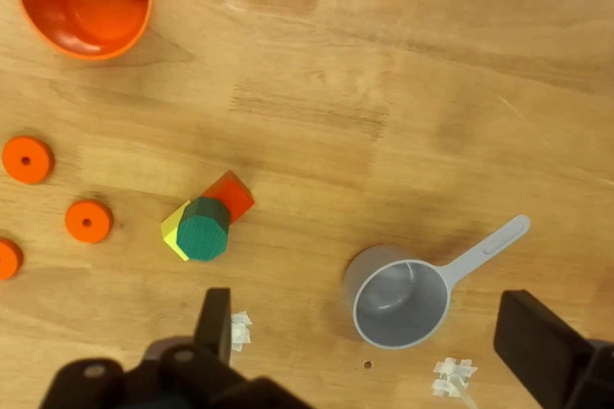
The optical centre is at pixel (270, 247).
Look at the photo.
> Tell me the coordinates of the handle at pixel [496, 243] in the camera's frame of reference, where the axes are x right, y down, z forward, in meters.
(0.193, -0.005, 0.426)
